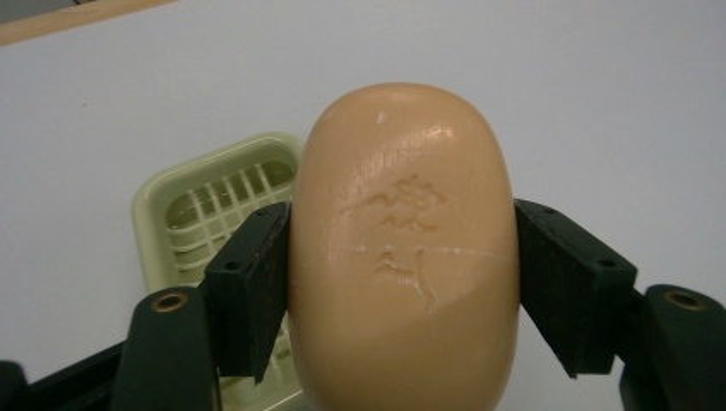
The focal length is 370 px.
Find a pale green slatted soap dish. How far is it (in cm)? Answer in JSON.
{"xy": [196, 201], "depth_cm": 18.2}
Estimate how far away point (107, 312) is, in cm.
17.2
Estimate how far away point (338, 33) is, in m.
0.275
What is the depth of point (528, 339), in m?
0.165
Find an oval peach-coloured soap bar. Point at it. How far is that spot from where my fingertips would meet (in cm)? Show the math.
Where the fingertips would meet: at (396, 226), depth: about 11.2 cm
Oval peach-coloured soap bar: at (404, 285), depth: about 7.4 cm
Ahead = object depth - fingertip depth = 7.4 - 11.2 = -3.8 cm
Right of the fingertips: about -0.2 cm
Down from the fingertips: about 0.9 cm
Total distance = sqrt(ahead^2 + right^2 + down^2) = sqrt((-3.8)^2 + (-0.2)^2 + 0.9^2) = 3.9 cm
